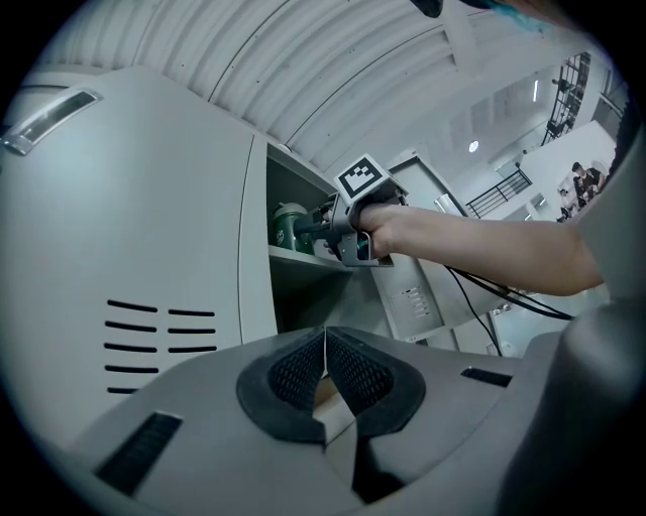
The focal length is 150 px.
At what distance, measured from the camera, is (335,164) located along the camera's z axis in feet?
4.705

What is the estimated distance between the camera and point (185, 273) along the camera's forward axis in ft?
0.263

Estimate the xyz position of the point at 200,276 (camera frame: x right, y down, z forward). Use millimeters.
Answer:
(-85, 15, 88)

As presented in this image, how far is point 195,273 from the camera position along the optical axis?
86mm

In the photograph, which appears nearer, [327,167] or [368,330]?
[368,330]

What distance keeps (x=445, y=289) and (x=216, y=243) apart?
36.4 cm

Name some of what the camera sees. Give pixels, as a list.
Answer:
- bottle (287, 226)

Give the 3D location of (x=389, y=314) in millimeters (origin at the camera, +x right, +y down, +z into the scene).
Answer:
(136, 124, 289)

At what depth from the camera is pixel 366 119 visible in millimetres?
1080

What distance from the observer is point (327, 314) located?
16.37 inches

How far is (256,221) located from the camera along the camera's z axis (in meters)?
0.156

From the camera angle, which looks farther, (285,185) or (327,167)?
(327,167)

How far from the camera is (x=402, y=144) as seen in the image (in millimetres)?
1207

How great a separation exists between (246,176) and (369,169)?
16.4cm

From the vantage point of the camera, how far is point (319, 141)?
4.049 feet

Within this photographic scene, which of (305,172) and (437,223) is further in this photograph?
(305,172)

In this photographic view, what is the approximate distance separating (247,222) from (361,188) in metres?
0.146

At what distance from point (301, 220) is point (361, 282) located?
210 mm
